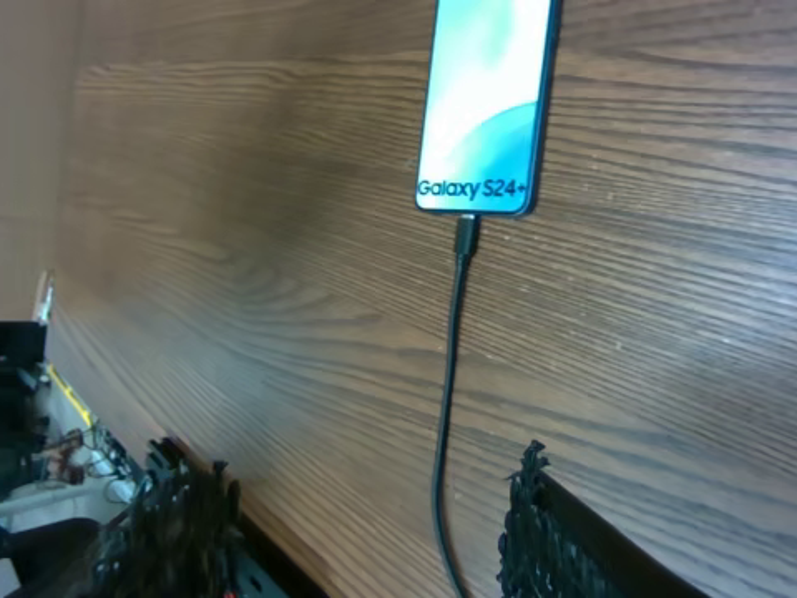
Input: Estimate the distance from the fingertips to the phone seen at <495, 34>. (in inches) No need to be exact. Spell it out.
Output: ten inches
